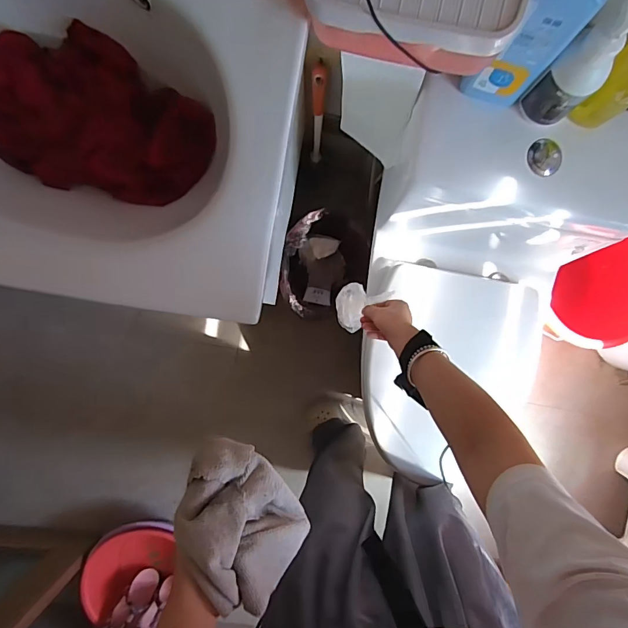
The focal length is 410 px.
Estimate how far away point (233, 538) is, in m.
0.396
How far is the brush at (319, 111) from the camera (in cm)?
89.7
